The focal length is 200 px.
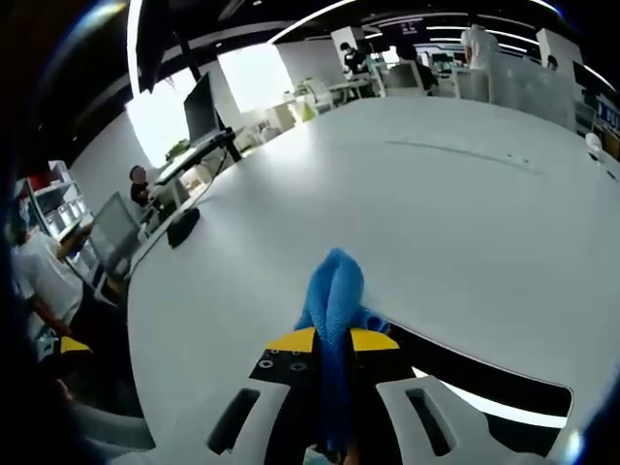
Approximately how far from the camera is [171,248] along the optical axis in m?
0.322

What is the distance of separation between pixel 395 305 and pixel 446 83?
255.6 centimetres

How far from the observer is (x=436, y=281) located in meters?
0.136

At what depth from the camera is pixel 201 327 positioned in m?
0.169

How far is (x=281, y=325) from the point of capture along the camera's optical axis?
0.493 ft

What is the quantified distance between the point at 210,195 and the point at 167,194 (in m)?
2.173

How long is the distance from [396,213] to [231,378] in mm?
218

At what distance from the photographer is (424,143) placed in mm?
301

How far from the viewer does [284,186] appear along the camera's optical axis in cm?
32.6

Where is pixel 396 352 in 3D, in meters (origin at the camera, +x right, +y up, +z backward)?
(0.034, -0.052, -0.078)

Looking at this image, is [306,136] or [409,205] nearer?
[409,205]

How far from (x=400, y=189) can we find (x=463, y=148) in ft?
0.566

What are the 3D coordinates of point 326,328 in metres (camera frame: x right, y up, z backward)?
(0.002, -0.048, -0.100)

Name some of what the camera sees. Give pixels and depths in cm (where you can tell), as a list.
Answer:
- blue cloth (334, 291): 11.4 cm
- mirror (466, 373)

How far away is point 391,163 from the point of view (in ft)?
0.919

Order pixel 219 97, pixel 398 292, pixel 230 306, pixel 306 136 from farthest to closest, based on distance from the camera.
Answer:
pixel 219 97
pixel 306 136
pixel 230 306
pixel 398 292

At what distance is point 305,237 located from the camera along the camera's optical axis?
21.7cm

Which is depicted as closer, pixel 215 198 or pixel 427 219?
pixel 427 219
